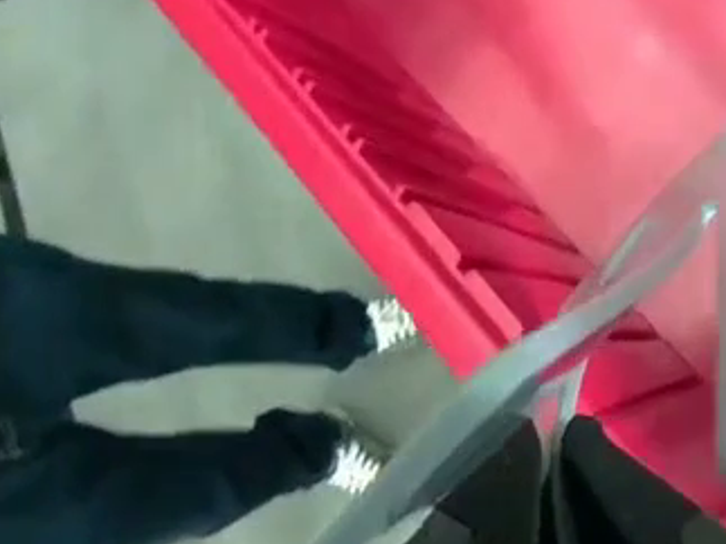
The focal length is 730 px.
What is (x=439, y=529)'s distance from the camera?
69 mm

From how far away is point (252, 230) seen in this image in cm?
147.8

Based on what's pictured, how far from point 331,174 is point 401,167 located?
3.3 centimetres

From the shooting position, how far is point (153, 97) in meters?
1.67

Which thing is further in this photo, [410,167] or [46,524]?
[46,524]

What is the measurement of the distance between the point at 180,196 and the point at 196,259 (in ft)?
0.47

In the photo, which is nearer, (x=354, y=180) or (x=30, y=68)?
(x=354, y=180)

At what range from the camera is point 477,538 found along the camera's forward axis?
6.6 centimetres

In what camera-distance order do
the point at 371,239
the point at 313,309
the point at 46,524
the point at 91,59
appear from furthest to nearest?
the point at 91,59 > the point at 313,309 > the point at 46,524 > the point at 371,239

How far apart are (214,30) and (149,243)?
1.40 meters

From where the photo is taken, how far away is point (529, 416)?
0.324 feet

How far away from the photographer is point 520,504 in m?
0.07

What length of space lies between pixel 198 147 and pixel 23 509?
1.03m

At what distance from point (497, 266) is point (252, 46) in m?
0.12

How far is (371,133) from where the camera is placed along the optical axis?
0.28 metres

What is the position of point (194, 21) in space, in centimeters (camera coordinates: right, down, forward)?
(-6.2, -9.4, 29.3)

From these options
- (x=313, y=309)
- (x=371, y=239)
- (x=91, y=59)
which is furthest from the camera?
(x=91, y=59)

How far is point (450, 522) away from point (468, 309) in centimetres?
15.6

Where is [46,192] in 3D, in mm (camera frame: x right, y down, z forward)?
(-725, -181, 1835)

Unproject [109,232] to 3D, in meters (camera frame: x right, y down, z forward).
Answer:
(-0.546, -0.082, 1.703)

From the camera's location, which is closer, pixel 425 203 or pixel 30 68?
pixel 425 203

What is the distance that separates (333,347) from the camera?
1154mm

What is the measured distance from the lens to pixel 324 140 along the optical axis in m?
0.26
